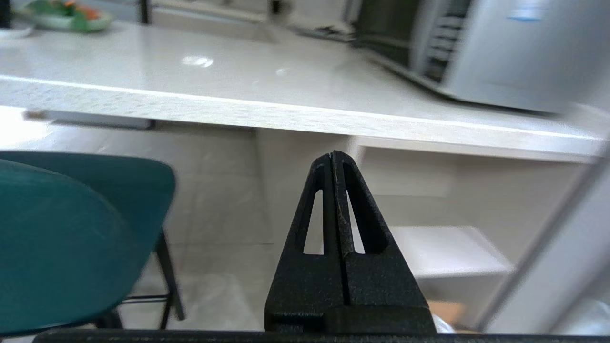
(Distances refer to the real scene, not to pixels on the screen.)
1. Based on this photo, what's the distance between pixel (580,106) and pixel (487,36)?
I get 32.8 cm.
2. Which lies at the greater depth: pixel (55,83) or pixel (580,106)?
Pixel (580,106) is deeper.
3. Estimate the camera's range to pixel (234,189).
About 170.9 cm.
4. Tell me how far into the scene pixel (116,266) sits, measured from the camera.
The camera is 41.5 cm from pixel (116,266).
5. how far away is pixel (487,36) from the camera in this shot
Maybe 56.9 cm.
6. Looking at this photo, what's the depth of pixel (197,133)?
221.8 cm from the camera.
